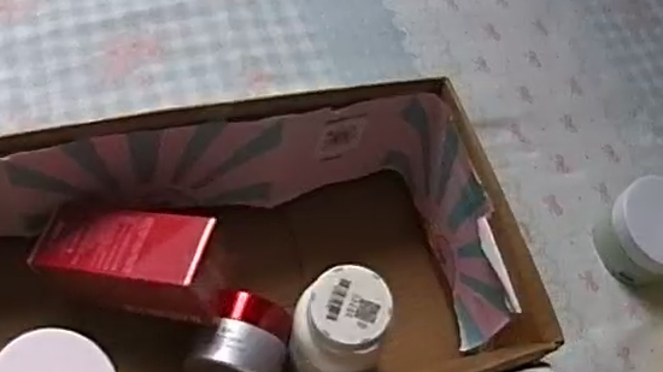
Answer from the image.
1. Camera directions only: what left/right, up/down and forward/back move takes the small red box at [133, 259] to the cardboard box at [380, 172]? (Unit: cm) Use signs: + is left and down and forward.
[-13.7, -5.4, +12.4]
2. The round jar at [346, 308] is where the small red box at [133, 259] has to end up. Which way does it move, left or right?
right
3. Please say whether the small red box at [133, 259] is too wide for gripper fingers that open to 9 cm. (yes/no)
No.
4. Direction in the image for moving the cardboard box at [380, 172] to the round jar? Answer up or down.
down
